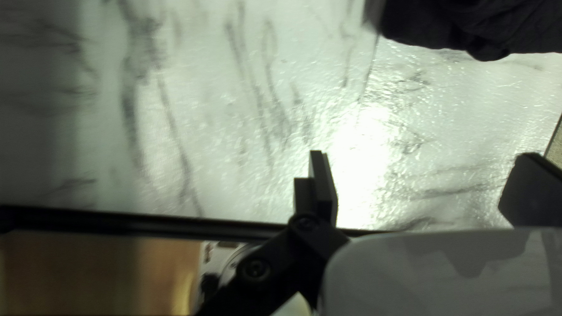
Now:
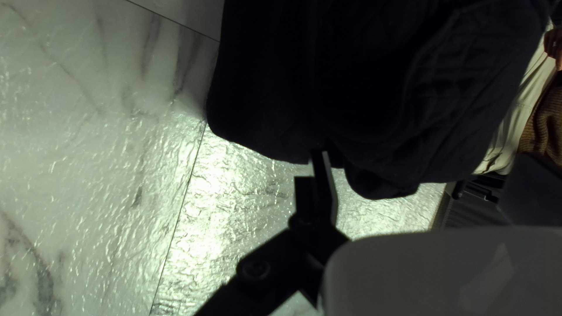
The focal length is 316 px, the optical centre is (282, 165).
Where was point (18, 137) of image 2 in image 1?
[300, 51]
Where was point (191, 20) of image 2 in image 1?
out of view
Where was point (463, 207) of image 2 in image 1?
out of view
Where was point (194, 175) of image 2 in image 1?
[372, 69]
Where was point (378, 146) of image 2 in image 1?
[481, 22]
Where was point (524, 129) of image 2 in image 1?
out of view
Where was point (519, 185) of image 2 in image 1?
on the gripper
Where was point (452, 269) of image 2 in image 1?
on the gripper
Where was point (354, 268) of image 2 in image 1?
on the gripper
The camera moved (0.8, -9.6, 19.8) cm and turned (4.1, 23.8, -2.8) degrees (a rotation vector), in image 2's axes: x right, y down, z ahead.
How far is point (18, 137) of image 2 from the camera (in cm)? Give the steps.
In image 1: (300, 51)
Lens distortion: small
Without the rotation = (300, 51) rotated by (-4.1, -23.8, 2.8) degrees = (170, 68)
Shift in x = 170 - 18 = 152 px
Pixels from centre = 170 - 282 = -112 px
Depth = (focal length · move right - pixels from centre · move ahead) / shift = (316 · 0.8 - (-112) · 19.8) / 152 = (252.8 - (-2217.6)) / 152 = 2470.4 / 152 = 16.3 cm
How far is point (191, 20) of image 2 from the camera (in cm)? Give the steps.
In image 1: out of view, so can't triangulate
Estimated depth ≈ 18.7 cm
